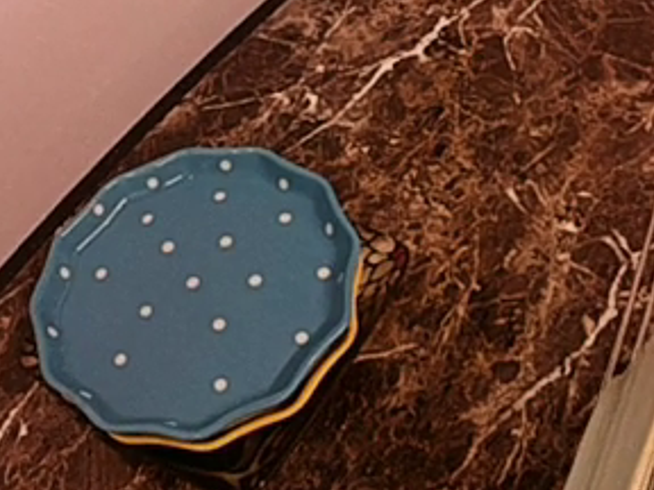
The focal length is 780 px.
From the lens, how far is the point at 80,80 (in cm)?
57.2

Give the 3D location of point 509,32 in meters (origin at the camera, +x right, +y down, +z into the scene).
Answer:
(0.150, -0.176, 0.618)

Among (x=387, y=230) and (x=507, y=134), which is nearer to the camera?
(x=387, y=230)

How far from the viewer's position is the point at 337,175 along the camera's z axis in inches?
21.68

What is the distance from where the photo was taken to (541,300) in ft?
1.53

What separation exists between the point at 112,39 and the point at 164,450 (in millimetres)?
332

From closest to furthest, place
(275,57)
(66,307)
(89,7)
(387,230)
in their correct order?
(66,307) → (387,230) → (89,7) → (275,57)

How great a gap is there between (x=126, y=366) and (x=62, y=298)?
66mm

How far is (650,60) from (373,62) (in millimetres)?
226

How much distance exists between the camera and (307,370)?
410 millimetres

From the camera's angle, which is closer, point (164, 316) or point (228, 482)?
point (228, 482)

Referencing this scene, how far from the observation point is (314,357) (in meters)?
0.40

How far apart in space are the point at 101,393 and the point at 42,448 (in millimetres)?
78

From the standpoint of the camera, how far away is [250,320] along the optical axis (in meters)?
0.43

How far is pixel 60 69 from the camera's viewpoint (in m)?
0.55

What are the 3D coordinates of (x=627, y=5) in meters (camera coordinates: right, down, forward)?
(0.260, -0.210, 0.623)

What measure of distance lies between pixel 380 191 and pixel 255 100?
0.465 feet

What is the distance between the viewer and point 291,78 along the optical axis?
2.034 feet

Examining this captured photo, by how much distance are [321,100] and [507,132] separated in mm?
147

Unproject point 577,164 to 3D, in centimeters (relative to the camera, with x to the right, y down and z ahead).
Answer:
(17.5, -5.7, 52.5)

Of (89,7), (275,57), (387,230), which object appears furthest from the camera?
(275,57)

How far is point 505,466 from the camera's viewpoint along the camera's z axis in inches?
16.06

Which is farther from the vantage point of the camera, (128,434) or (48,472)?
(48,472)
